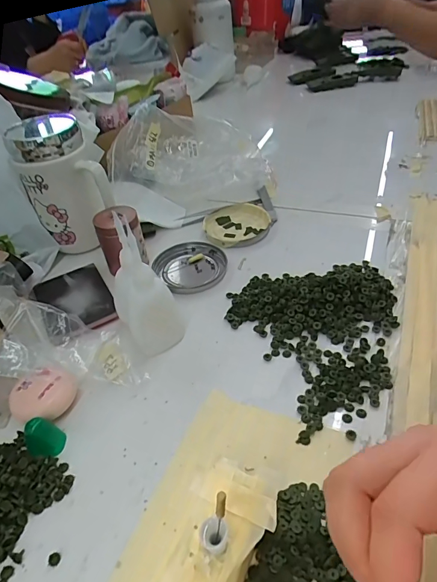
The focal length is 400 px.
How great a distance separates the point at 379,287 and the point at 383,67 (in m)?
0.809

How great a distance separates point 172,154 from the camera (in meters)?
0.541

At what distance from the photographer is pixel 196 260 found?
0.443 meters

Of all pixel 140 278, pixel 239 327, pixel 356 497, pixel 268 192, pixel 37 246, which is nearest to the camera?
pixel 356 497

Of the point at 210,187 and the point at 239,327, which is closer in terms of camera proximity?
the point at 239,327

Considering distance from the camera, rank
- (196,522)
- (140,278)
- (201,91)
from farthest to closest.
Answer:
(201,91) → (140,278) → (196,522)

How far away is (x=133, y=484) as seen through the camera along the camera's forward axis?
10.42 inches

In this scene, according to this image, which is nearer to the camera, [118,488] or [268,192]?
[118,488]

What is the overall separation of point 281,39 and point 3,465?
1.292 meters

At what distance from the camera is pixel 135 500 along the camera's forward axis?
0.257 metres

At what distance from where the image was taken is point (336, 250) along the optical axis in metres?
0.476

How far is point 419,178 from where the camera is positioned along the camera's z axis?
21.32 inches

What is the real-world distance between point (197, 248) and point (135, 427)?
0.737ft

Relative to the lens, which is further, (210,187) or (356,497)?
(210,187)

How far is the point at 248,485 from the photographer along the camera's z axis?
225mm

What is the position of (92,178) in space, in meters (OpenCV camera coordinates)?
(-0.131, -0.117, 0.415)

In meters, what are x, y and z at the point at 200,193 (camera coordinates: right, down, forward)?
(-0.025, -0.131, 0.537)

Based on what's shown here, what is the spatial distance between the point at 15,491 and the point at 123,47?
87.4 centimetres

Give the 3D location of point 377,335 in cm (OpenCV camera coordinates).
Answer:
(13.4, 3.8, 33.9)

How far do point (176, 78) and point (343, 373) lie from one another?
54.2 cm

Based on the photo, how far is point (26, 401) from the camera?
0.976ft

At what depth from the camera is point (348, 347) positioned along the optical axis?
13.08 inches

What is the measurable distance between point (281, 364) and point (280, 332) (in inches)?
1.25
